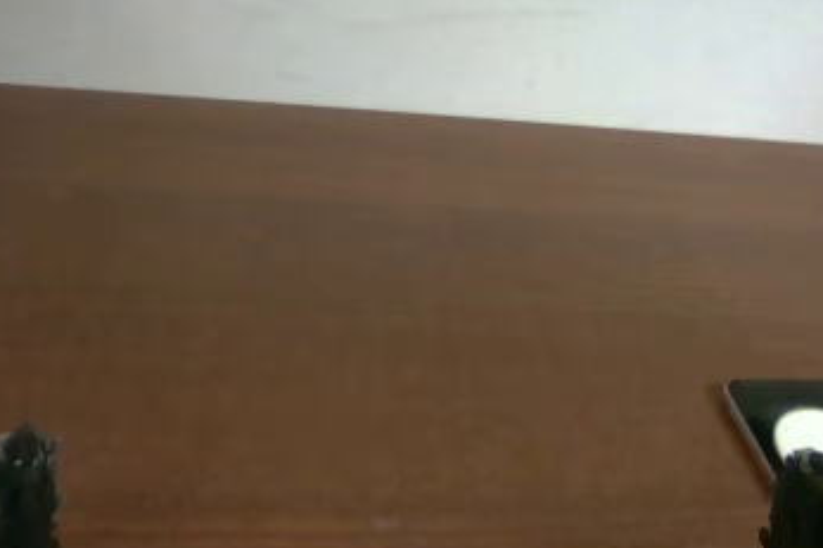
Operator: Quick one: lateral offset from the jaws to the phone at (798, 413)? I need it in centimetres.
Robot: right by 17.2
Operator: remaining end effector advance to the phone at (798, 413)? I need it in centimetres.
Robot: 20.8
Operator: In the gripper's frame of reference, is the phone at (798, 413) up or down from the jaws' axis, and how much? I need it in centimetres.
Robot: down by 16.7
